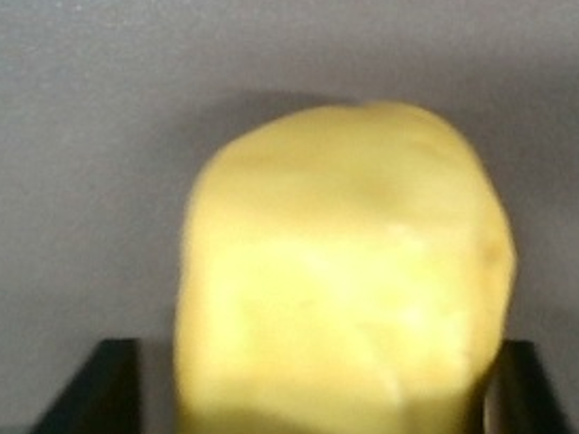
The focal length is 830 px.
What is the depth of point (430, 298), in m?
0.123
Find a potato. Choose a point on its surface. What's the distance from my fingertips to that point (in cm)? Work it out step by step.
Where the fingertips would meet: pixel (317, 412), depth ~ 16.4 cm
Potato: pixel (351, 255), depth ~ 12.2 cm
Forward = object depth - fingertip depth = 12.2 - 16.4 = -4.2 cm
Right of the fingertips ~ 0.8 cm
Down from the fingertips ~ -3.9 cm
Straight-line distance = sqrt(forward**2 + right**2 + down**2) = sqrt((-4.2)**2 + 0.8**2 + (-3.9)**2) = 5.8 cm
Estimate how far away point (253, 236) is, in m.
0.125
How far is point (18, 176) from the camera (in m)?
0.166
